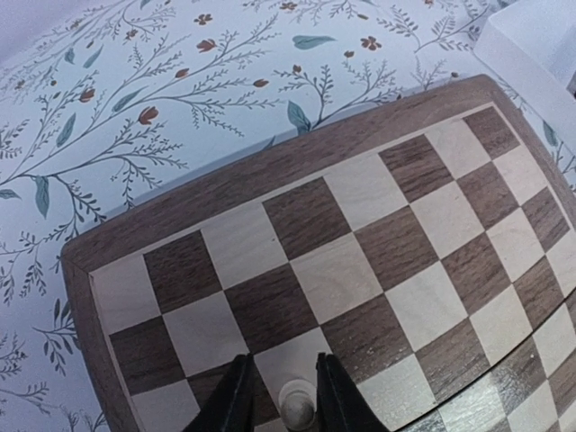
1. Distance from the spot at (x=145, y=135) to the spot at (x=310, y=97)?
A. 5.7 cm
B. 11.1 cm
B
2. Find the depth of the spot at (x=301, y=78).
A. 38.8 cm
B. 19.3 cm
B
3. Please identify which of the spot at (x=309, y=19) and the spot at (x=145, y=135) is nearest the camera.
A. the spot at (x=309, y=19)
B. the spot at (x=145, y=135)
B
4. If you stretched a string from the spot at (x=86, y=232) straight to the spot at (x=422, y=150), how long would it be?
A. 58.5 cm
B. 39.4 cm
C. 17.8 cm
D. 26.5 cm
C
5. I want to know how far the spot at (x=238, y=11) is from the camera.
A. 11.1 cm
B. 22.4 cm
B
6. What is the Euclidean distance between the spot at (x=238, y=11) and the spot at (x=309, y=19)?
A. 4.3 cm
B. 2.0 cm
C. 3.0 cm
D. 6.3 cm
D
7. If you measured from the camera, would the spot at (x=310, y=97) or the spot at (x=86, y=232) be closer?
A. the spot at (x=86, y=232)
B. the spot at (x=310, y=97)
A
